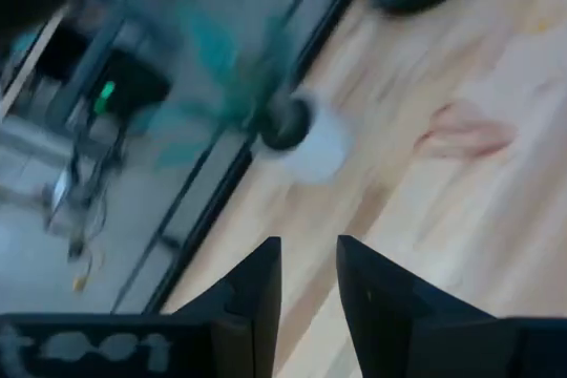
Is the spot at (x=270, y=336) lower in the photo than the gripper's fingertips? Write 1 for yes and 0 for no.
1.
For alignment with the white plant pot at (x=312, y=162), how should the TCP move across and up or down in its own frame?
Right: 2.7 centimetres / down: 5.2 centimetres.
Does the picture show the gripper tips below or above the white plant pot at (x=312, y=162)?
Below.
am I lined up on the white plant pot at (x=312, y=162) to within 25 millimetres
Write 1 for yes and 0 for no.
0
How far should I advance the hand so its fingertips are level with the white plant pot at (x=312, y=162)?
30.8 centimetres.
